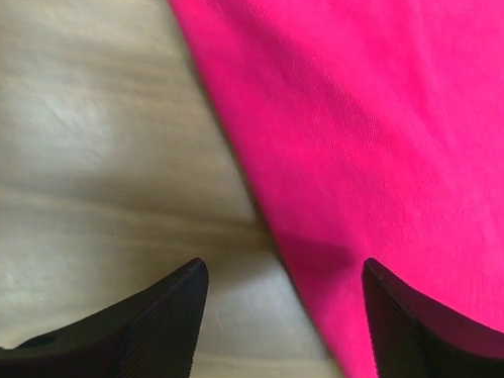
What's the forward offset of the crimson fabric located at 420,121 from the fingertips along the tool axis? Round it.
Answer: Around 5 cm.
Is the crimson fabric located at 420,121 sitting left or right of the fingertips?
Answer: Right.
